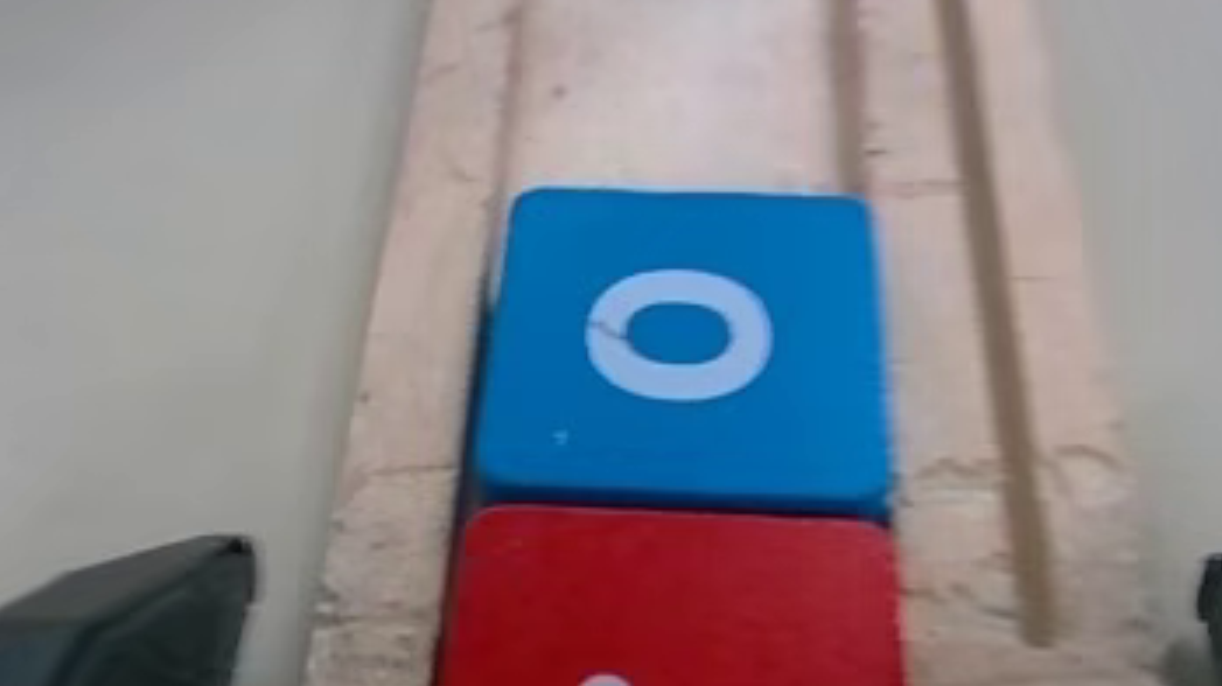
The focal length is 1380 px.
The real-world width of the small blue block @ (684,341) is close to 2.9 cm.
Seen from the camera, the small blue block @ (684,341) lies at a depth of 10.3 cm.
